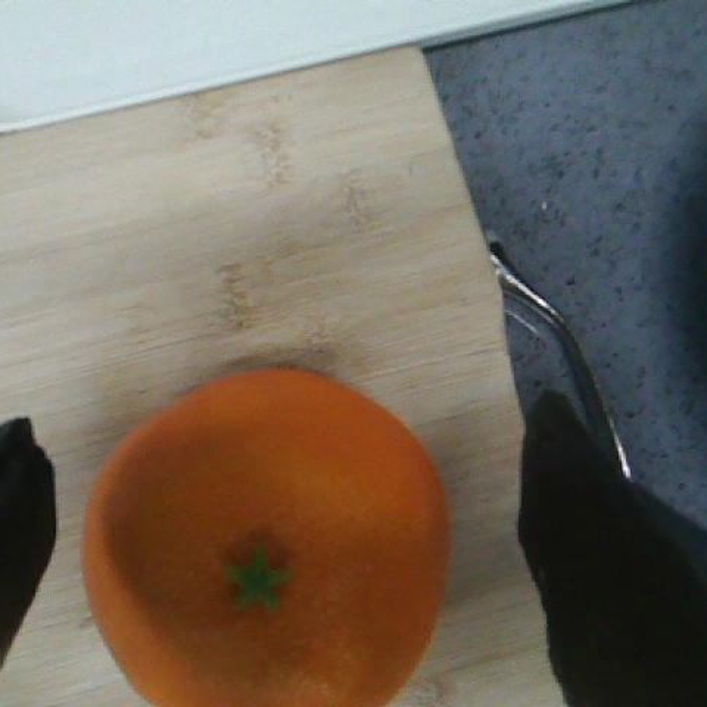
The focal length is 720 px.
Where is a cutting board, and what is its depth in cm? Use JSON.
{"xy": [65, 273], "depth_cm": 19.5}
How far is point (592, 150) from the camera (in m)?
0.220
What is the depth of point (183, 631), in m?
0.126
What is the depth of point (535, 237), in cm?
21.3
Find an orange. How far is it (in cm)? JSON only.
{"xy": [265, 544], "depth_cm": 12.7}
